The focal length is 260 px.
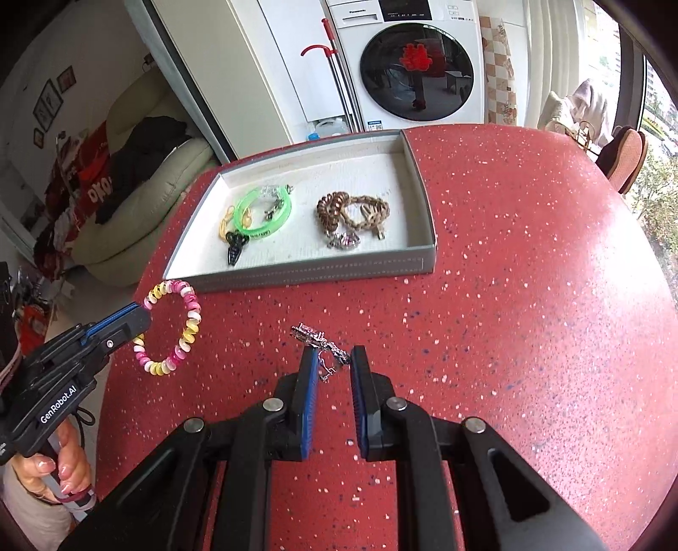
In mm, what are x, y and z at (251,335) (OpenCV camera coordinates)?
(-74, 42, 230)

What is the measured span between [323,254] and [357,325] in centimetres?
8.2

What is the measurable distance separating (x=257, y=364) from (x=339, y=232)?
148 mm

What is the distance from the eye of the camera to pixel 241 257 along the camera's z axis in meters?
0.282

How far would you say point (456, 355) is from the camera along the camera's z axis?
0.172 m

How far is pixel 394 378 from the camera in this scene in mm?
177

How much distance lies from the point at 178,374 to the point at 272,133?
3.077ft

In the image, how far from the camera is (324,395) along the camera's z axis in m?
0.184

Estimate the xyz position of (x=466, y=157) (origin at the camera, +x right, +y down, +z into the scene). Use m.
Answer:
(0.179, -0.176, 0.283)

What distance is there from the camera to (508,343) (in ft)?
0.533

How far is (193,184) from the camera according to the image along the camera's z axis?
0.462 metres

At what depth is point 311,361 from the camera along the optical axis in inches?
4.17

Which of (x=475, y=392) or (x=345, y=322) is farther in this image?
(x=345, y=322)

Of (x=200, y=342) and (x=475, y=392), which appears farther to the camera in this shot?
(x=200, y=342)

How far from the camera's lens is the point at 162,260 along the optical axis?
349 mm

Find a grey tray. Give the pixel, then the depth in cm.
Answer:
[322, 269], 21.9 cm

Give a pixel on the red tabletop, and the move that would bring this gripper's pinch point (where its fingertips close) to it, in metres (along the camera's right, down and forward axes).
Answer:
(530,263), offset (0.180, -0.060, 0.058)

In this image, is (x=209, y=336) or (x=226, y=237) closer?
(x=209, y=336)

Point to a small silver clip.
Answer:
(316,337)

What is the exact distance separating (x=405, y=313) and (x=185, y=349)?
0.162 meters
